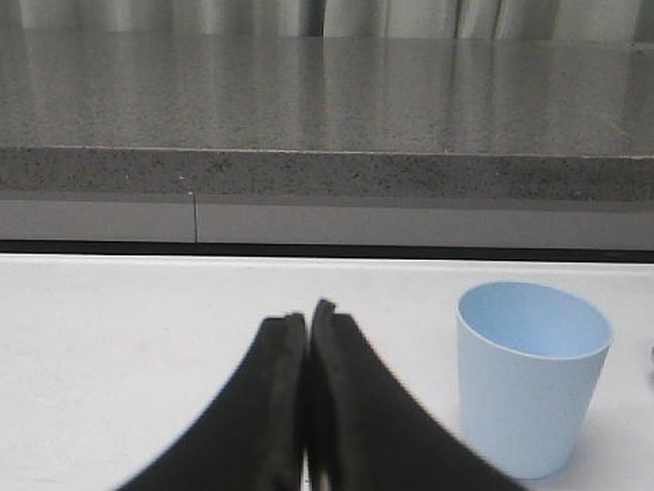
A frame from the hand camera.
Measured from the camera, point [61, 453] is 37.9 cm away.
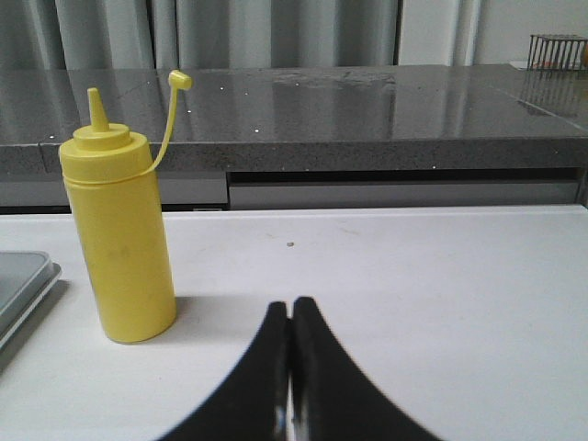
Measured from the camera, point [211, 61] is 113.4 cm away.
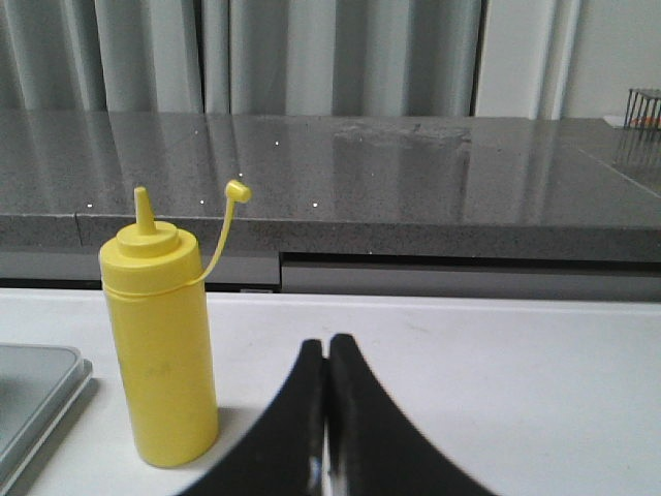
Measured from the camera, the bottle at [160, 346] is 33.3 cm away.
